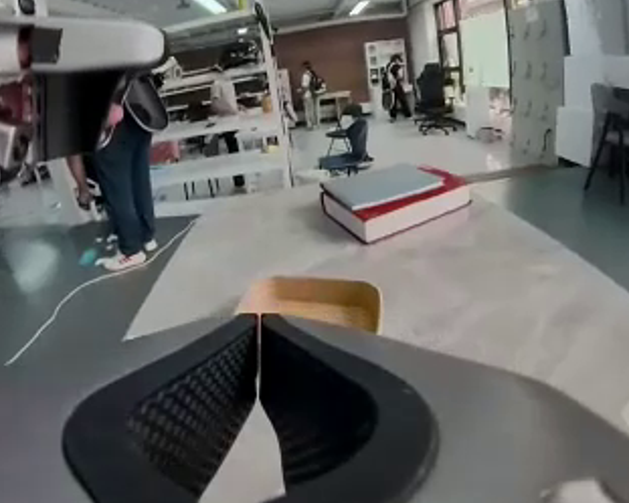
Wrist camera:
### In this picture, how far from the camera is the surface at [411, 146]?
441cm.

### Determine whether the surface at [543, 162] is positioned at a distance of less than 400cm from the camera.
Yes.

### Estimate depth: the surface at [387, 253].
52cm.

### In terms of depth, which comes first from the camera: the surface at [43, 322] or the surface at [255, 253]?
The surface at [255, 253].

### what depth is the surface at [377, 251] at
53cm.

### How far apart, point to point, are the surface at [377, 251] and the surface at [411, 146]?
440cm.

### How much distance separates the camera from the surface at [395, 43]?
485cm.

